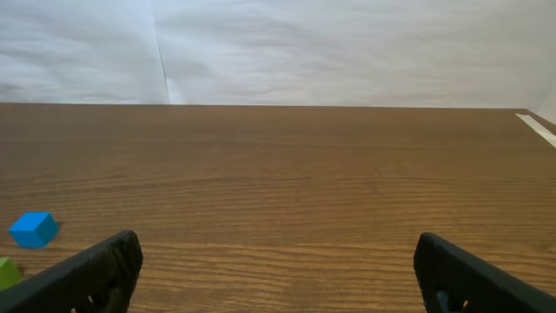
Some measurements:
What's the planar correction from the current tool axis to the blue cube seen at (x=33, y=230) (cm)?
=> 25.5 centimetres to the left / 13.0 centimetres down.
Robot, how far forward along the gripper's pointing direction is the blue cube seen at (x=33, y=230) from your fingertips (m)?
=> About 0.145 metres.
